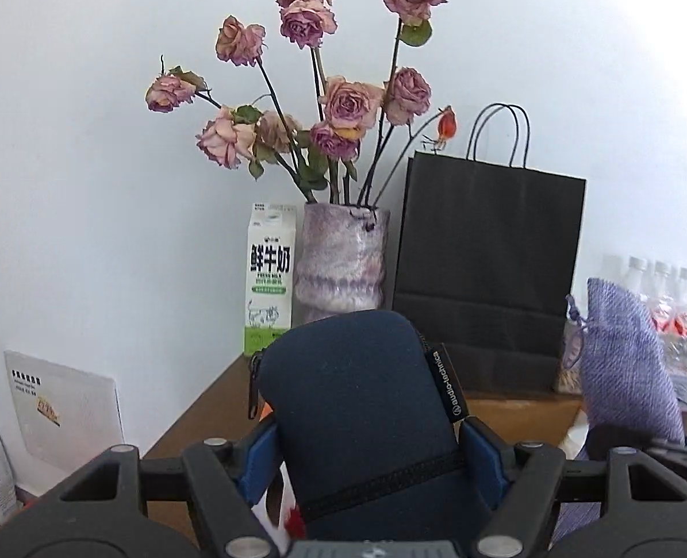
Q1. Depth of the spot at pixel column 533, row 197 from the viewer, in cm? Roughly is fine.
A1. 55 cm

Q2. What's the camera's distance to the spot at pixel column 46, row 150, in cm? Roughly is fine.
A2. 77 cm

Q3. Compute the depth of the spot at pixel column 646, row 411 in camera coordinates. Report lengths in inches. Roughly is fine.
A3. 6 in

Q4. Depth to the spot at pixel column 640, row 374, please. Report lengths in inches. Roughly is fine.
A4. 6 in

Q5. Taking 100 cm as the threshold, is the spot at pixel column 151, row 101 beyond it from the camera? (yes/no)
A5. no

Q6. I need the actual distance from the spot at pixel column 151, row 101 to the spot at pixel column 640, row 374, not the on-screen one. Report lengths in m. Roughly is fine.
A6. 0.60 m

